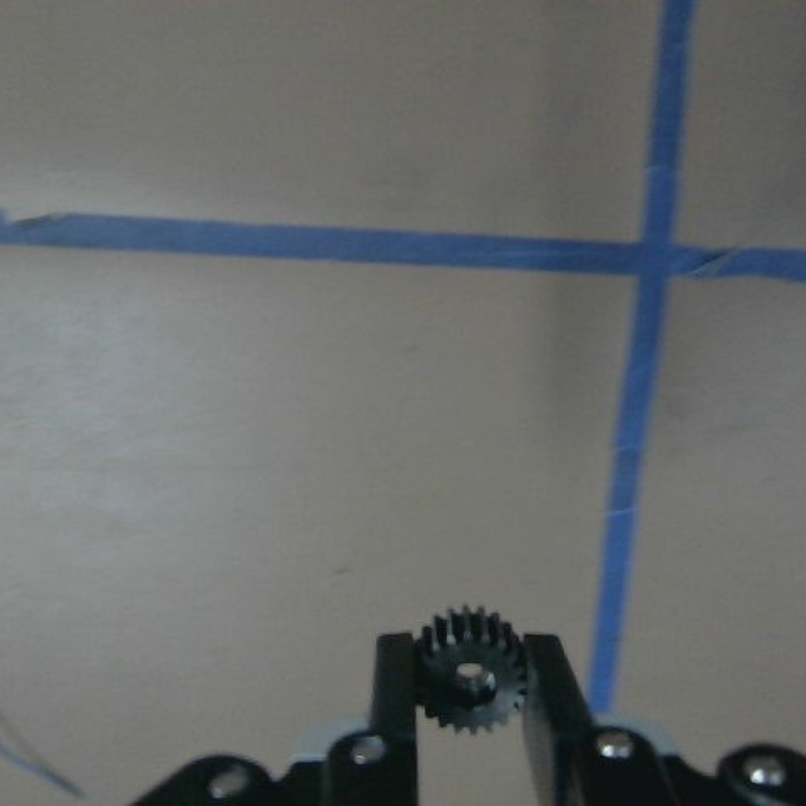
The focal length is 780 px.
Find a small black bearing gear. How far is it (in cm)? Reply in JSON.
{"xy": [471, 655], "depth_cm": 14.2}
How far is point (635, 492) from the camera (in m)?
0.260
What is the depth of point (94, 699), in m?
0.275
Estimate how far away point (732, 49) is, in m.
0.220
